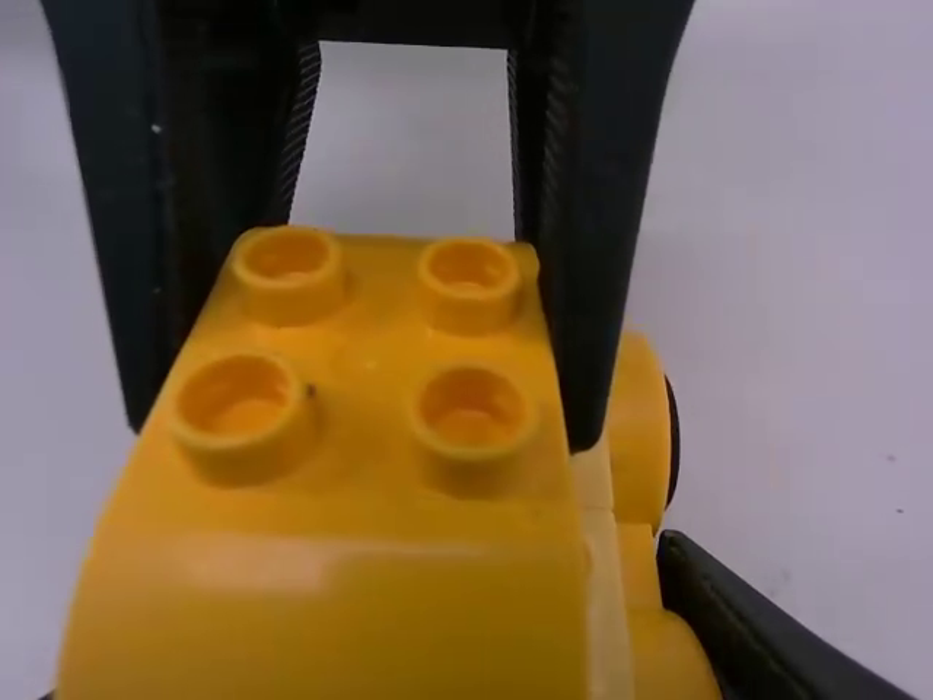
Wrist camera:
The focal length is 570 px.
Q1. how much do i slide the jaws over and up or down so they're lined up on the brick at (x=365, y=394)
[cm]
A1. Left 0.9 cm, up 5.0 cm

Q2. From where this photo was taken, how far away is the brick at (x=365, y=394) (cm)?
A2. 4.6 cm

